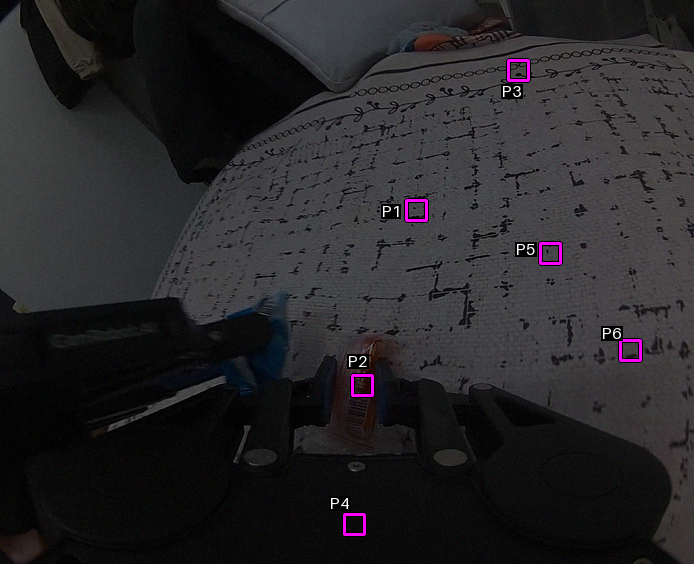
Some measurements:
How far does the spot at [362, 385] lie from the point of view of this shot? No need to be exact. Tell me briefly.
It's about 5 inches away.

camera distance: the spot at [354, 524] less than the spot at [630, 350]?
Yes.

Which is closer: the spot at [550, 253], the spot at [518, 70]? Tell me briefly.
Pretty sure it's the spot at [550, 253].

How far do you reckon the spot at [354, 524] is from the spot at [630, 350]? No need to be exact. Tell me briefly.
Just about 5 inches.

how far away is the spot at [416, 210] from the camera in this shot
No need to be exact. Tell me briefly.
Around 8 inches.

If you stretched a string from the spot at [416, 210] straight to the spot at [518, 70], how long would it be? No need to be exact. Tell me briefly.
7 inches

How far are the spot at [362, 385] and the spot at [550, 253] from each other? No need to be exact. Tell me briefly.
I'd say 4 inches.

